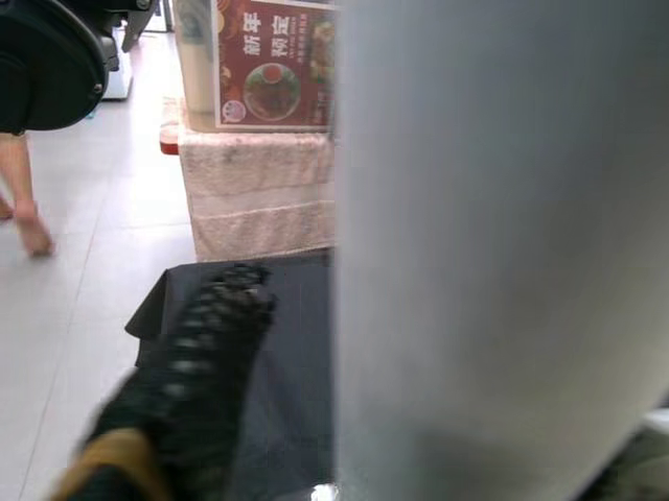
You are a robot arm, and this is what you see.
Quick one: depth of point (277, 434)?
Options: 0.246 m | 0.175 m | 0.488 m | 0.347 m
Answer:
0.246 m
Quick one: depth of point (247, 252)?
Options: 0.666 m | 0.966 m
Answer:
0.666 m
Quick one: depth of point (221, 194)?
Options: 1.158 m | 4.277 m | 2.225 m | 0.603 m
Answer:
0.603 m
